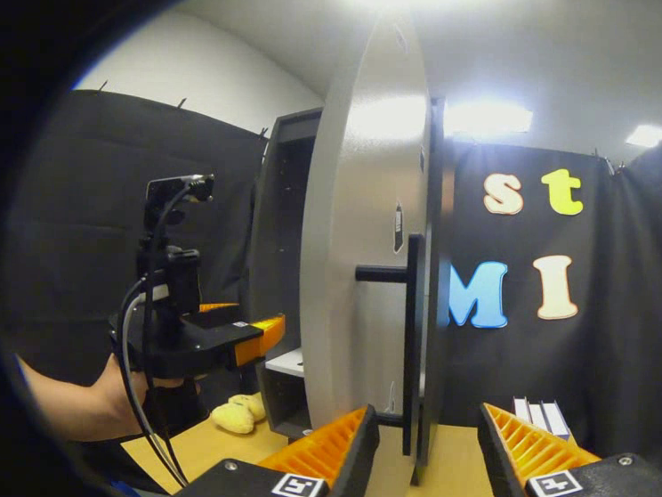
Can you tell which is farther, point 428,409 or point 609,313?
point 609,313

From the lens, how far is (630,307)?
1.827 ft

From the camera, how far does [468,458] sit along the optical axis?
0.472m

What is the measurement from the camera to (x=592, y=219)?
893 mm

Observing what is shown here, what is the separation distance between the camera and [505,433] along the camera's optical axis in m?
0.074

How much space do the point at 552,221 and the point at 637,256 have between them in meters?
0.444

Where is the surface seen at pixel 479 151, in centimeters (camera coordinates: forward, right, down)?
(139.5, 79.0, -66.0)

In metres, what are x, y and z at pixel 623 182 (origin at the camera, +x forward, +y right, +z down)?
(0.779, 1.300, -0.438)

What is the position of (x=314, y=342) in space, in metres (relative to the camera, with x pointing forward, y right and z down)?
(0.120, -0.009, 0.046)

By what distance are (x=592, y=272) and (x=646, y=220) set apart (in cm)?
36.4

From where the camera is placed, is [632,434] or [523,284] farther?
[523,284]

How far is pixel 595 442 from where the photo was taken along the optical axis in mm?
421

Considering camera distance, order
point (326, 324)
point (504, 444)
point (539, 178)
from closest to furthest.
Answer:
point (504, 444)
point (326, 324)
point (539, 178)

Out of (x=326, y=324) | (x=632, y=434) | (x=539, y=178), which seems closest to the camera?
(x=326, y=324)

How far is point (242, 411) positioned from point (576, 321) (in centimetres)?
120.0

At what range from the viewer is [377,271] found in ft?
0.477

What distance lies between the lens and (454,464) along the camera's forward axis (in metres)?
0.462

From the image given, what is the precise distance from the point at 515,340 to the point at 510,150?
1.232m

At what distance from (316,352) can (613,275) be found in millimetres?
1203

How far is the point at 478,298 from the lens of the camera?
36.87 inches

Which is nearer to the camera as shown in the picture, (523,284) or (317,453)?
(317,453)

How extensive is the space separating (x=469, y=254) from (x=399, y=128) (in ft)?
3.187

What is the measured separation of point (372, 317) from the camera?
0.178 m
